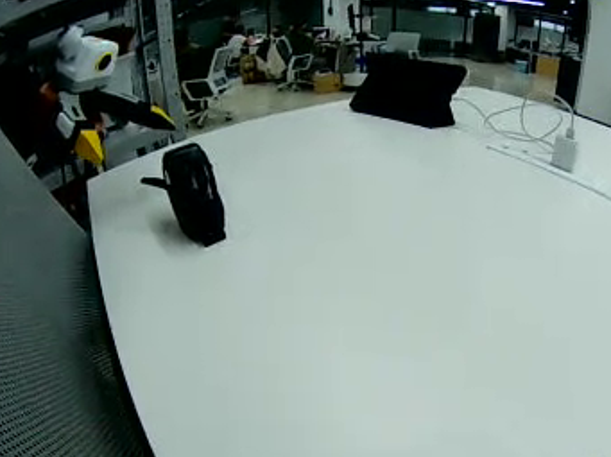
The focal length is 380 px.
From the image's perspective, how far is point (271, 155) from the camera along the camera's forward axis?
587mm

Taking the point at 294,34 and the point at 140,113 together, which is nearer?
the point at 140,113

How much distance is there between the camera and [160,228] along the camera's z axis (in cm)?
41.9

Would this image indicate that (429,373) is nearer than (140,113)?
Yes

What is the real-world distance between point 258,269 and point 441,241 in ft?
0.550

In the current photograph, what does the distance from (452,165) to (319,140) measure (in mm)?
227

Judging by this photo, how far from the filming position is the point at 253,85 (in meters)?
5.799

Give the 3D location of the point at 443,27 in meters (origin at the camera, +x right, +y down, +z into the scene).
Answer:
(2.137, -3.523, 5.542)

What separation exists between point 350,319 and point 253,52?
6153mm

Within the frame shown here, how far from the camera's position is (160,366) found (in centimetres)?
24.0

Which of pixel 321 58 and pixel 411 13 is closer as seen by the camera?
pixel 321 58

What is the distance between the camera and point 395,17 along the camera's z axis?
5580mm

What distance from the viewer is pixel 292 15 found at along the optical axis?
5.877 m

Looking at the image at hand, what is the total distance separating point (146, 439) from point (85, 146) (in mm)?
312

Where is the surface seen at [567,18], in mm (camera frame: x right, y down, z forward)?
(3653, -3450, 4122)

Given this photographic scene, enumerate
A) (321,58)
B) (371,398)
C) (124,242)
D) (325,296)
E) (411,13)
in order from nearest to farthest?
(371,398)
(325,296)
(124,242)
(321,58)
(411,13)

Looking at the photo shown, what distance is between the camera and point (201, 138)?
2.394 feet

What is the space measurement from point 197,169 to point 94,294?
6.54 inches

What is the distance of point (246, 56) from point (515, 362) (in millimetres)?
6331

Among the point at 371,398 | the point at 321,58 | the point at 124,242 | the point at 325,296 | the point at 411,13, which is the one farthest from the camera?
the point at 411,13

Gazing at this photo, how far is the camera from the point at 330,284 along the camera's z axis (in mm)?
298

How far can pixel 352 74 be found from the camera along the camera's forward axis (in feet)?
15.309

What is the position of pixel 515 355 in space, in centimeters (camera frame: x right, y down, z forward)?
(13.8, 8.0, 21.3)
